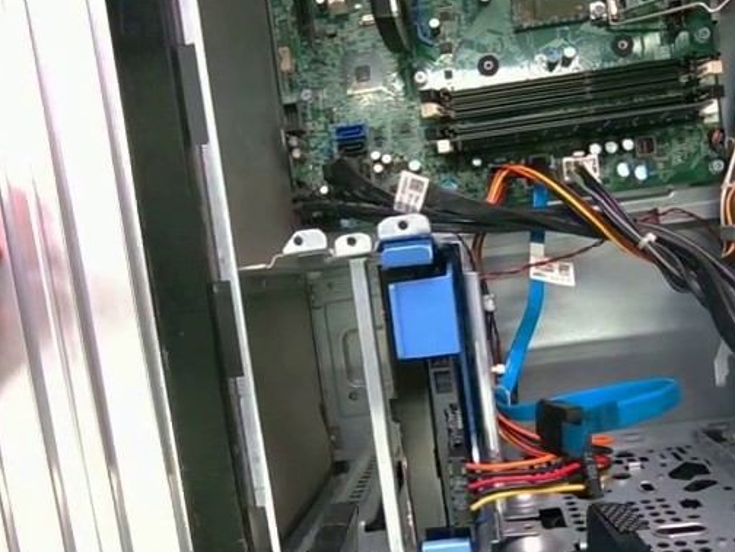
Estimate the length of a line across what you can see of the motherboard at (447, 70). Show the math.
Actual size ≈ 23.9 cm
Edges: (280, 70), (721, 70)
Size in the image = 721 - 280 = 441 px
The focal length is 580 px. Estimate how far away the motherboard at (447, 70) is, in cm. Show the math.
Distance = focal length * actual size / size in the image = 580 * 23.9 / 441 = 31.4 cm
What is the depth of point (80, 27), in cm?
36.0
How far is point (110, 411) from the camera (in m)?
0.374
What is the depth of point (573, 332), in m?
0.349
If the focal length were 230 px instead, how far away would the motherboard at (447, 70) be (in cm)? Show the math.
Distance = focal length * actual size / size in the image = 230 * 23.9 / 441 = 12.5 cm
